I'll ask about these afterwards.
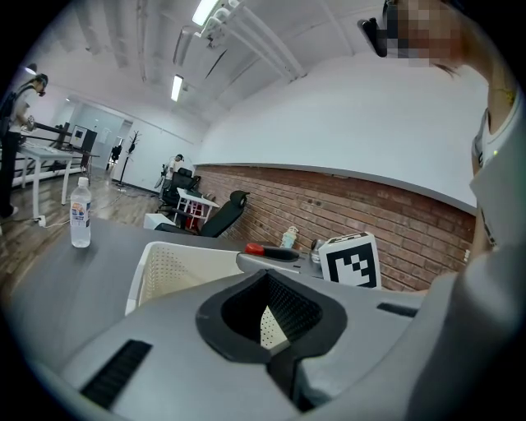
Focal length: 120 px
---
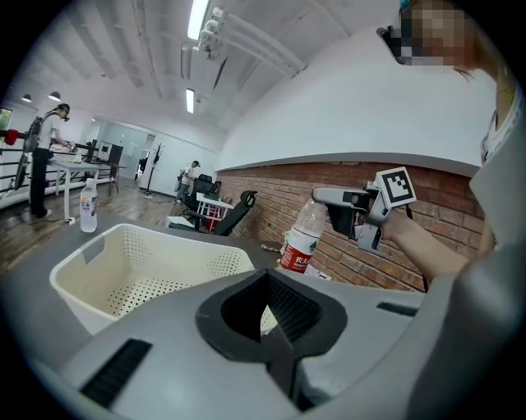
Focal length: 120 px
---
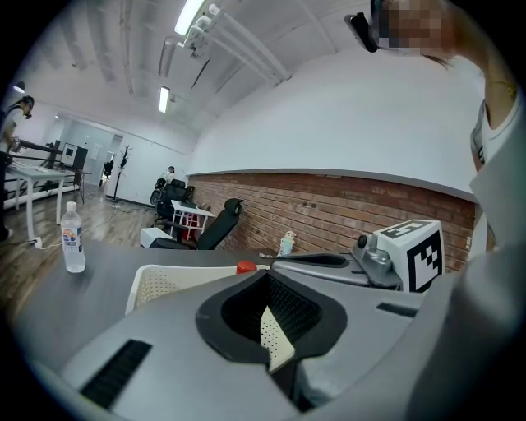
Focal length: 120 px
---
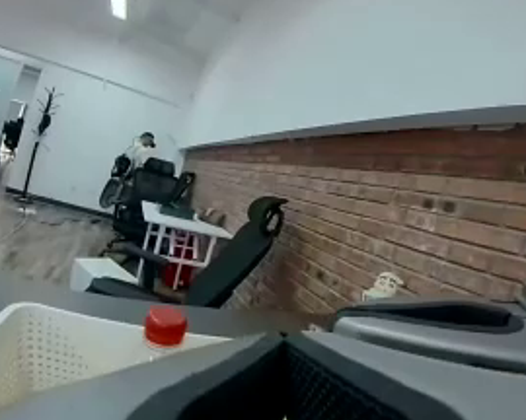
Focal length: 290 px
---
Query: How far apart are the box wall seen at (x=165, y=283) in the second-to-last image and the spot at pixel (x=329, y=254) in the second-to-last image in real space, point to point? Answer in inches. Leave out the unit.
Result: 13.3
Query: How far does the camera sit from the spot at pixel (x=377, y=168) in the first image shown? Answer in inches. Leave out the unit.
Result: 20.9
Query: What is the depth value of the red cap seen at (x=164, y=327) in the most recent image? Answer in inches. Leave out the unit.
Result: 8.4
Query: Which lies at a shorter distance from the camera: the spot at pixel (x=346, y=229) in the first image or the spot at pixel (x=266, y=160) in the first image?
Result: spot at pixel (x=346, y=229) in the first image
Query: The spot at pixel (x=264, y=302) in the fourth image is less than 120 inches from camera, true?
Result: yes
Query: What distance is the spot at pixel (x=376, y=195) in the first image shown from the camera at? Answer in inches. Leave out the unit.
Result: 24.1
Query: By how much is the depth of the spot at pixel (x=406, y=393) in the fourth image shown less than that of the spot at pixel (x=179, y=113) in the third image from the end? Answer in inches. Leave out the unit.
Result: 128.5
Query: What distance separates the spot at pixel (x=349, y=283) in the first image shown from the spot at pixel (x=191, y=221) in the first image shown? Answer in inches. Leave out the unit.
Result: 108.2
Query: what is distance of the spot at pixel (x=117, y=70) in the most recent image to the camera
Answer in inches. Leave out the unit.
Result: 165.0
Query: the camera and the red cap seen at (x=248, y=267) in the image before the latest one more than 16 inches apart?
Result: no
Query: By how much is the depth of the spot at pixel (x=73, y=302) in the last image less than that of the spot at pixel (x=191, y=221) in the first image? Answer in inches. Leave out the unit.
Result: 69.4
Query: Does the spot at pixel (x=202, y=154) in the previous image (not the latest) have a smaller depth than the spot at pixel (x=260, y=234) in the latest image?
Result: no
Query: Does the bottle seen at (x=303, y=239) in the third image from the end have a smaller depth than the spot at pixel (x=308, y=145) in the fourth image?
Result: yes
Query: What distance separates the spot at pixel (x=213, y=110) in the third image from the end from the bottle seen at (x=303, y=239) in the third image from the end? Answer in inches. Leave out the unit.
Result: 179.7
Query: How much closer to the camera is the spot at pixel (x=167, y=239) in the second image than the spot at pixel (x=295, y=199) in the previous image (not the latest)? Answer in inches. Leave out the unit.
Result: 27.6
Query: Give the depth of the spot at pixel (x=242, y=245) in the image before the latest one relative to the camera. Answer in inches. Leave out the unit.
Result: 51.4
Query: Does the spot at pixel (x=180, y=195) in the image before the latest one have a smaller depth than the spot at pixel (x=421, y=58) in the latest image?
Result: no
